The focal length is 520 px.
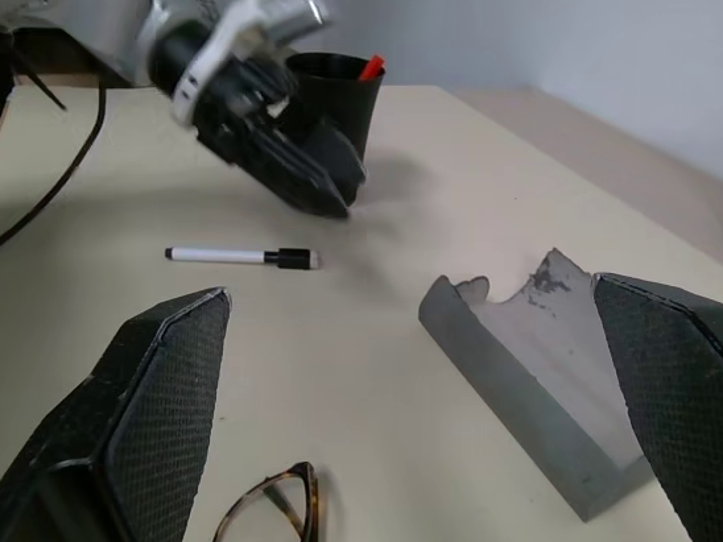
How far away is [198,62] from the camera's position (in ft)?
0.882

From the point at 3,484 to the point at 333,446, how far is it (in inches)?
8.54

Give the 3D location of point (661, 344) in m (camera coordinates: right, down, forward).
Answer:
(0.046, 0.011, 0.079)

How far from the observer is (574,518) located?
242mm

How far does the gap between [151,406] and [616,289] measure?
0.078m

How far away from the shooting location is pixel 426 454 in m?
0.263

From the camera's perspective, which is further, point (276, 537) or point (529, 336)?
point (529, 336)

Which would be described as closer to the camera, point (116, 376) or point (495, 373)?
point (116, 376)

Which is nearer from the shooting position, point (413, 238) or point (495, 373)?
point (495, 373)

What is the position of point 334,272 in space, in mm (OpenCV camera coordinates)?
(-20, 1, 382)

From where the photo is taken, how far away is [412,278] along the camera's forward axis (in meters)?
0.386

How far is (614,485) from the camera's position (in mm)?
237

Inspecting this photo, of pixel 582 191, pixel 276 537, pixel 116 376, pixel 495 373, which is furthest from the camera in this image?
pixel 582 191

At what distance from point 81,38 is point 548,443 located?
32.7 centimetres

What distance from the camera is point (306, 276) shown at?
37.4cm

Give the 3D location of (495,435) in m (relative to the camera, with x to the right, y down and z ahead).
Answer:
(0.071, 0.088, 0.277)

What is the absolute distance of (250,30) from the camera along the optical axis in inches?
10.48

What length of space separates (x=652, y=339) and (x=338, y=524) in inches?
7.29

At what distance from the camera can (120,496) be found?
0.059 metres

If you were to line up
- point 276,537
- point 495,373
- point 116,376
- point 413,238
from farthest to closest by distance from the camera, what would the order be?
point 413,238
point 495,373
point 276,537
point 116,376

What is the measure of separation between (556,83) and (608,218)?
392 millimetres

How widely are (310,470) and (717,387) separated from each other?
191mm

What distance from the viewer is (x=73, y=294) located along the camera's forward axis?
0.328m
